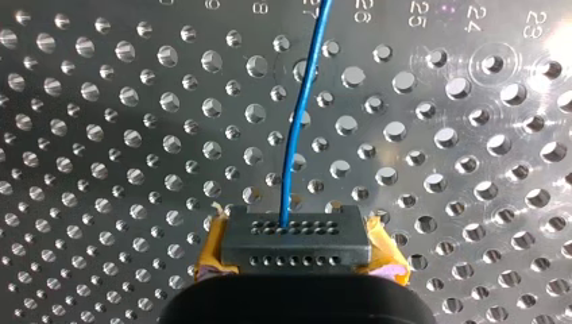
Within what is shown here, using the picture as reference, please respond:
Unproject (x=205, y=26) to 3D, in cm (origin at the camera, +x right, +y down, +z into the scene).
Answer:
(-3.4, -6.0, 16.7)

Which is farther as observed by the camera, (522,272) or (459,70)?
(522,272)

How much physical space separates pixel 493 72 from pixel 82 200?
202 millimetres

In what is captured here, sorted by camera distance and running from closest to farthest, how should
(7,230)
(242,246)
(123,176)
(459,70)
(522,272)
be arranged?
(242,246), (459,70), (522,272), (123,176), (7,230)

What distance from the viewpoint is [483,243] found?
179mm

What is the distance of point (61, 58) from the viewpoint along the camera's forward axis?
0.612 ft

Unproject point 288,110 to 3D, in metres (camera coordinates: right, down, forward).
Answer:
(0.000, -0.027, 0.173)

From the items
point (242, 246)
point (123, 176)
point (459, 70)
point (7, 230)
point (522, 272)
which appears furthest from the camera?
point (7, 230)

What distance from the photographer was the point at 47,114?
199mm

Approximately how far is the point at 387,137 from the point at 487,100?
3.9 cm

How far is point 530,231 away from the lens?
17.2cm

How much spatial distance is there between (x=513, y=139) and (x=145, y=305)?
0.208 m

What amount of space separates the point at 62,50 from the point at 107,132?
41 mm

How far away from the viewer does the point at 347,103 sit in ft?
0.548

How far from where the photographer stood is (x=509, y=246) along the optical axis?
0.177m

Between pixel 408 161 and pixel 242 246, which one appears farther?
pixel 408 161

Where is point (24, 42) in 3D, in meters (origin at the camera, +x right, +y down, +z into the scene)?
(-0.121, -0.060, 0.187)

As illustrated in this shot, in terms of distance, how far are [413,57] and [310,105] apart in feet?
0.144

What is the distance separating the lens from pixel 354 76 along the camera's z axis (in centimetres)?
16.3

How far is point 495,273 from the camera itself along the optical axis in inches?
7.19

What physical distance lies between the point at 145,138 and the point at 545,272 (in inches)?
7.49

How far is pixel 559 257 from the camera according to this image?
0.569 feet

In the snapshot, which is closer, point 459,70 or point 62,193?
point 459,70
